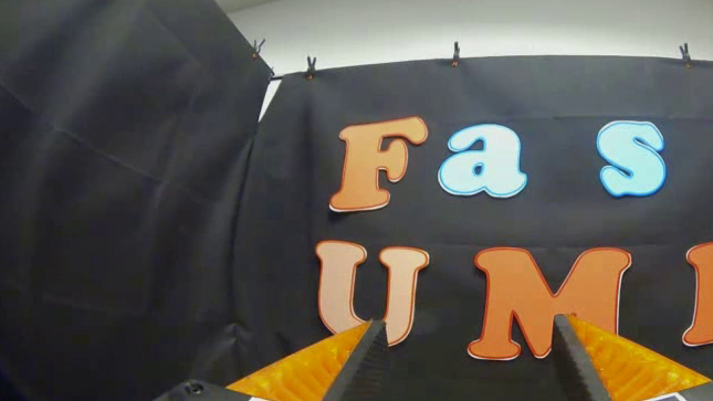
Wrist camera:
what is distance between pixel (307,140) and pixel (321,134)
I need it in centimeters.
Best guess: 4.8 cm.

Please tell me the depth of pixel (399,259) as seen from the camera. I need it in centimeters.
Close to 73.1 cm.

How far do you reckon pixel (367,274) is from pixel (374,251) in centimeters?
Approximately 6.0 cm.

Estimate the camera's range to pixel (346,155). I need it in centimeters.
Approximately 87.4 cm.

